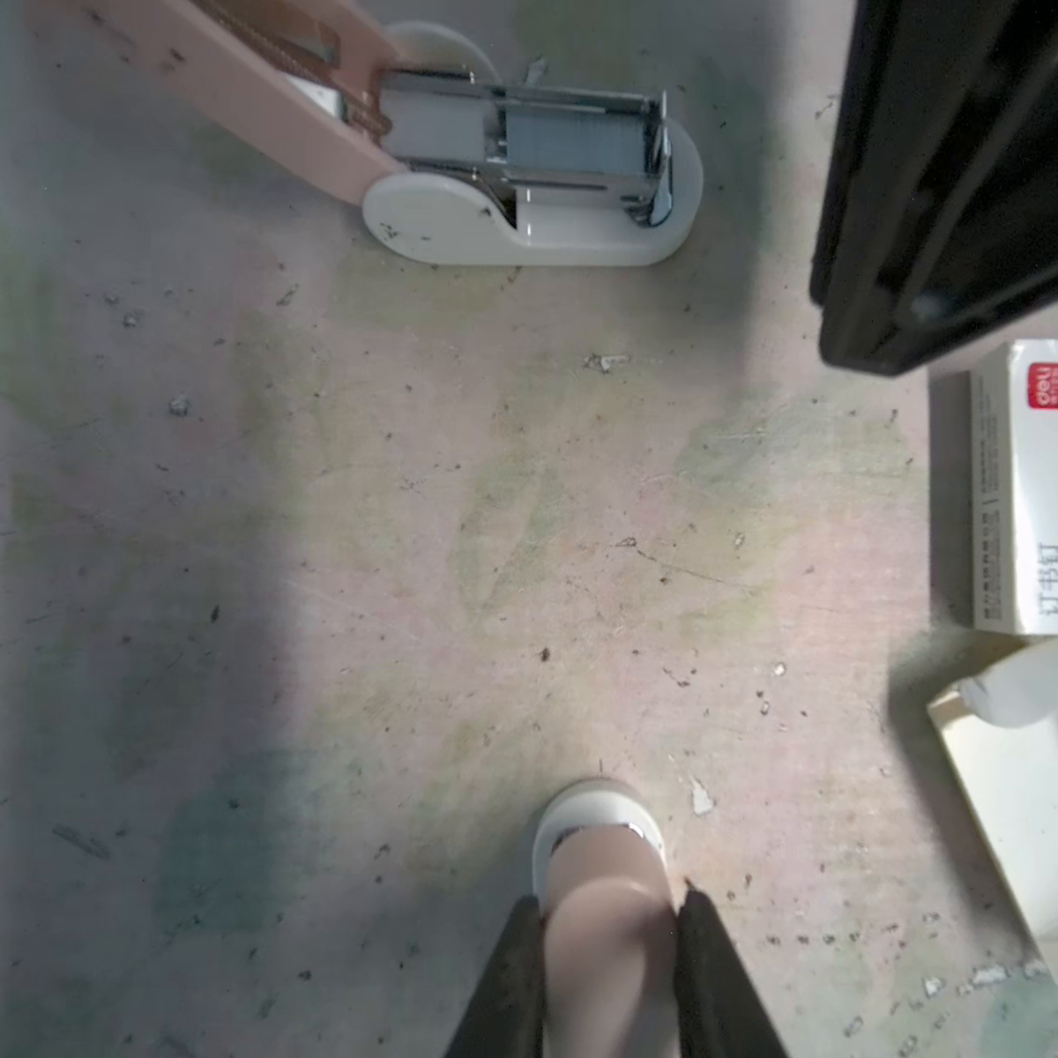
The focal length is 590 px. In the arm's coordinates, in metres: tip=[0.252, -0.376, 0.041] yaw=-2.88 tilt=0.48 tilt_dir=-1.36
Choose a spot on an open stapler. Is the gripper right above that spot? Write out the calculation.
Open stapler: at (525, 230)
Spot straight below the gripper: (603, 917)
Gap right in the picture ~ -0.014 m
Gap up in the picture ~ 0.113 m
Picture right, in the arm's axes = (cos(yaw), sin(yaw)) = (cos(-2.88), sin(-2.88)) = (-0.966, -0.259)
Picture up, in the arm's axes = (-sin(yaw), cos(yaw)) = (0.259, -0.966)
Move = gap right * picture right + gap up * picture up = -0.014 * (-0.966, -0.259) + 0.113 * (0.259, -0.966) = (0.043, -0.106) m
Target = tip + move = (0.252, -0.376) + (0.043, -0.106) = (0.295, -0.482) m
Length of the move = sqrt(0.043**2 + (-0.106)**2) = 0.114 m
Lined up (within 0.02 m)? 0.114 >= 0.02, so no
